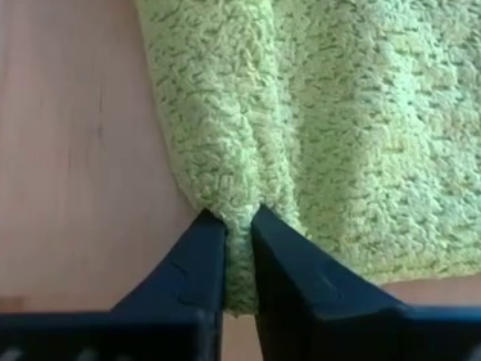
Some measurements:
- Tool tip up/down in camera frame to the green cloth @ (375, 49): up
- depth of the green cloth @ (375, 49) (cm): 11.9
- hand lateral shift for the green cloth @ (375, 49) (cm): 4.2 to the right
